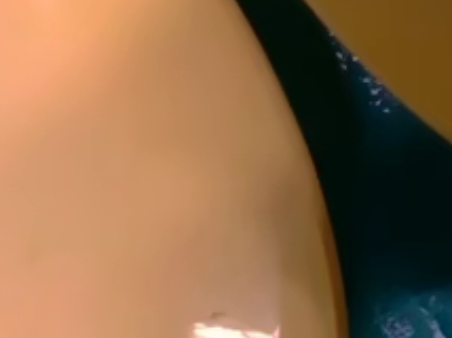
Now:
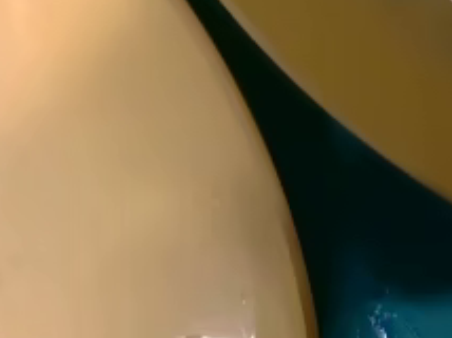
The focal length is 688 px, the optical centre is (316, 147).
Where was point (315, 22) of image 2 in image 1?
[388, 3]
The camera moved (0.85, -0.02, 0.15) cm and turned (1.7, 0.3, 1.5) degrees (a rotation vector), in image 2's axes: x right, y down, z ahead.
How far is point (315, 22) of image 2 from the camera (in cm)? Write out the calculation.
Same point in image 1: (388, 3)
Lens distortion: small
Without the rotation = (388, 3) rotated by (-1.7, -0.3, -1.5) degrees = (380, 22)
Disparity in x = 380 - 315 = 65 px
Pixels from centre = 380 - 316 = 64 px
Depth = (focal length * move right - pixels from centre * move ahead) / disparity = (688 * 0.85 - 64 * 0.15) / 65 = (584.8 - 9.6) / 65 = 575.2 / 65 = 8.8 cm
